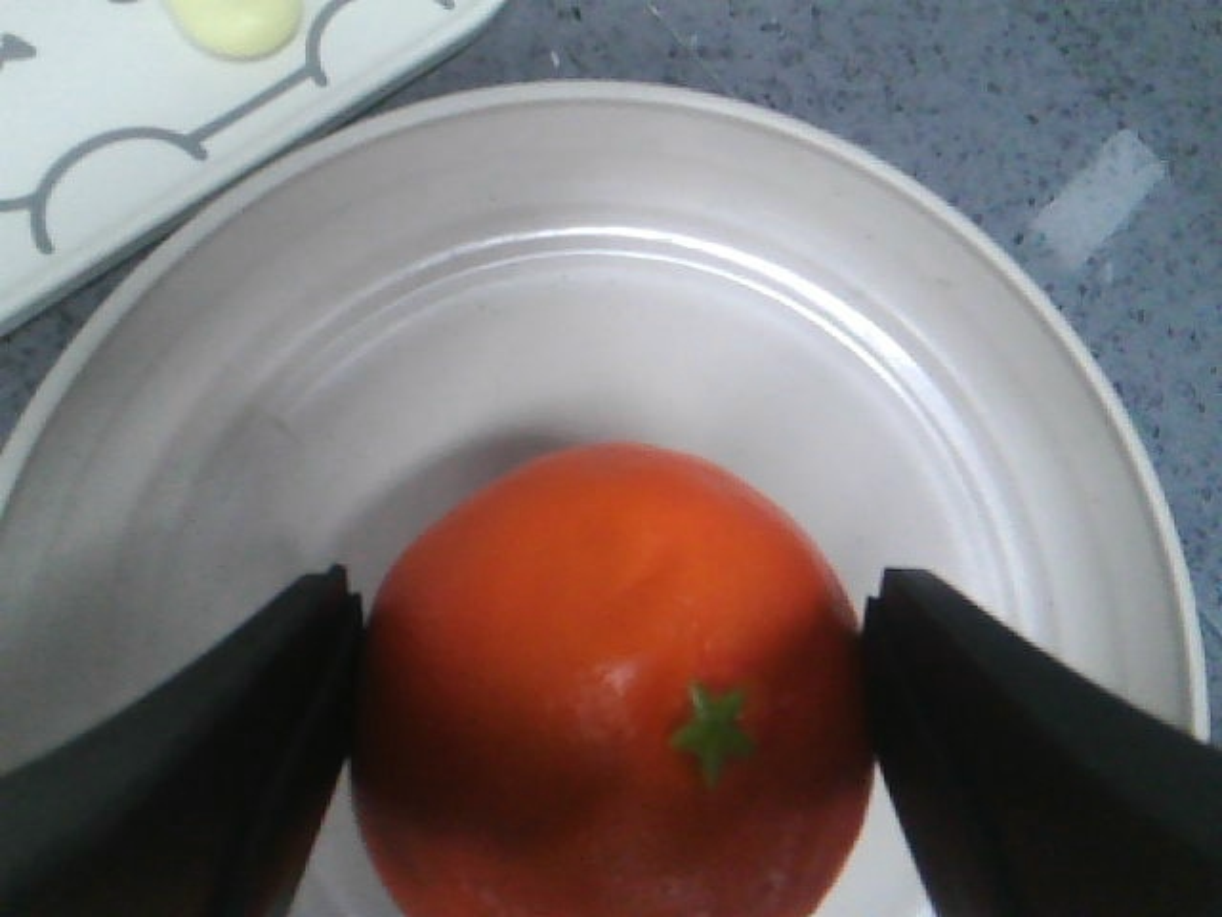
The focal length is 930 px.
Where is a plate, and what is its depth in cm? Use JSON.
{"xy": [489, 277], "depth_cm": 17.2}
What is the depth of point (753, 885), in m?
0.095
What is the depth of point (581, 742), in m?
0.094
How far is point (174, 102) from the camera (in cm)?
16.6
